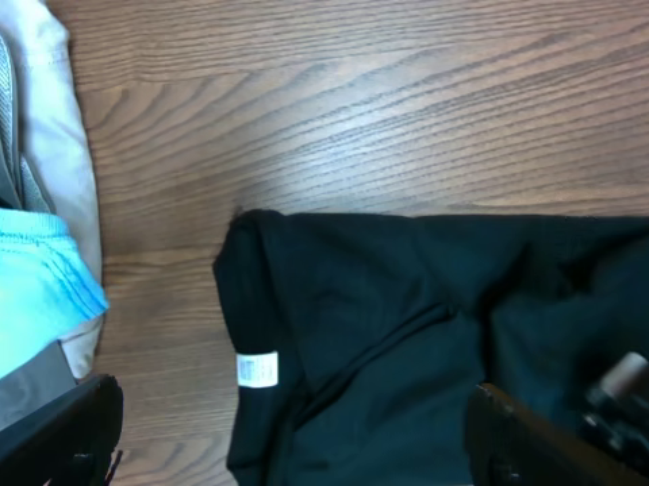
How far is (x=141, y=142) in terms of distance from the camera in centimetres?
32.1

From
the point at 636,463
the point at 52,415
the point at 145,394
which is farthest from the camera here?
the point at 145,394

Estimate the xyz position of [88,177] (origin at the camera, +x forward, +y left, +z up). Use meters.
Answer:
(0.306, 0.170, 0.047)

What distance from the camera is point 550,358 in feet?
1.17

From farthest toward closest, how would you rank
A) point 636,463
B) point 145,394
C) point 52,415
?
point 145,394 → point 636,463 → point 52,415

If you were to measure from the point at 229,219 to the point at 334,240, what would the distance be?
0.08m

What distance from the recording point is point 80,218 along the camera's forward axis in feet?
0.99

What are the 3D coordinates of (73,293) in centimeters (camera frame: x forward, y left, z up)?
(22.7, 13.5, -2.7)

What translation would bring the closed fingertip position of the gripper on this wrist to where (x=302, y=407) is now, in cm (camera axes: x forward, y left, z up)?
(25.1, 1.1, -9.6)

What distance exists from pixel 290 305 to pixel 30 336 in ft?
0.55

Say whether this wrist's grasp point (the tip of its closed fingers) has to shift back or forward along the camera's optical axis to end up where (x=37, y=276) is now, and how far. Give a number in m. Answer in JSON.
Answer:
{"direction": "forward", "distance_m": 0.123}

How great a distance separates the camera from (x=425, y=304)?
1.132 ft

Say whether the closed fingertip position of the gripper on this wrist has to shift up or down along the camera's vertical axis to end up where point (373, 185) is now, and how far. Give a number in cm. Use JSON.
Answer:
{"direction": "up", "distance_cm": 7.8}

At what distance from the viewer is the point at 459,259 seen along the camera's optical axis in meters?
0.35

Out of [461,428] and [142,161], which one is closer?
[142,161]

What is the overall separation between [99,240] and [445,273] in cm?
26.5

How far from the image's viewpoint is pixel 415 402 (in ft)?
1.15

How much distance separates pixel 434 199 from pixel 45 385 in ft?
1.03

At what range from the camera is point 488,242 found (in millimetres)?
350

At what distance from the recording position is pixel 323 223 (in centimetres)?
33.3

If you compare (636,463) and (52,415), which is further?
(636,463)

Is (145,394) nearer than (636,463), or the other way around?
(636,463)

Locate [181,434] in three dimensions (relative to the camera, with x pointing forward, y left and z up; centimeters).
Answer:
(35.4, 11.8, -15.8)

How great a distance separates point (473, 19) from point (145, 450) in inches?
16.87

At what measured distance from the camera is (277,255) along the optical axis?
31.9cm

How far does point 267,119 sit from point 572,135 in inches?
9.40

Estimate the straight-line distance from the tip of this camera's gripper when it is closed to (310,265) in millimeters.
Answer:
231
